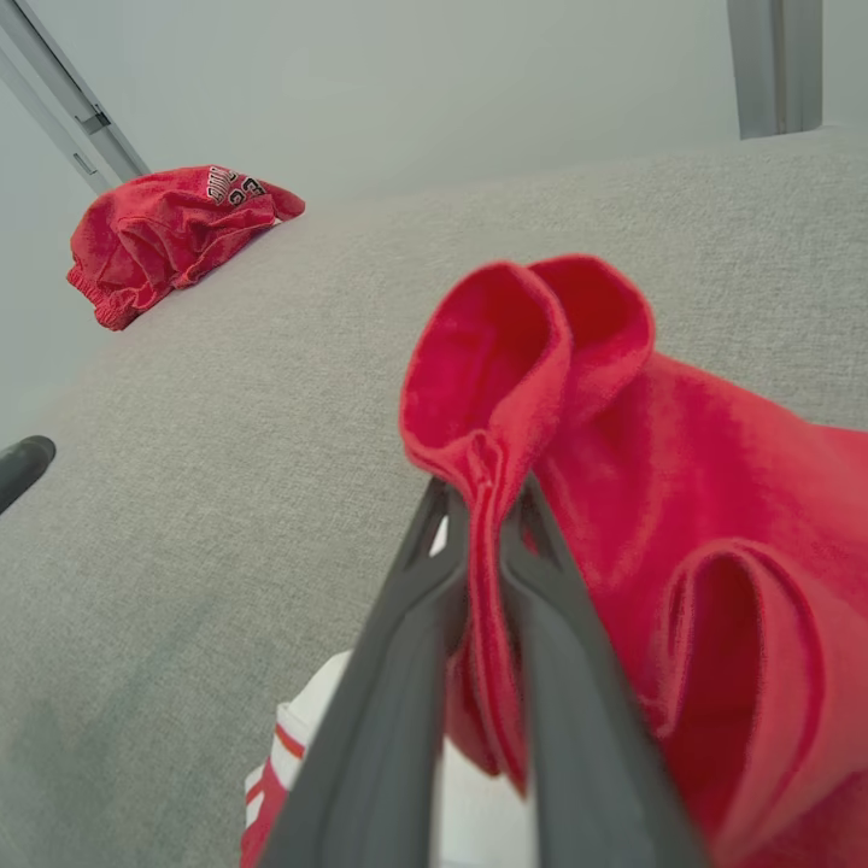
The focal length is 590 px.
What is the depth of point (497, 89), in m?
0.68
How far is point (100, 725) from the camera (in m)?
0.24
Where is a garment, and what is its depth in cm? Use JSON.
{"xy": [165, 227], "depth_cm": 52.7}
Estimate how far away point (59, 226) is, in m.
0.93
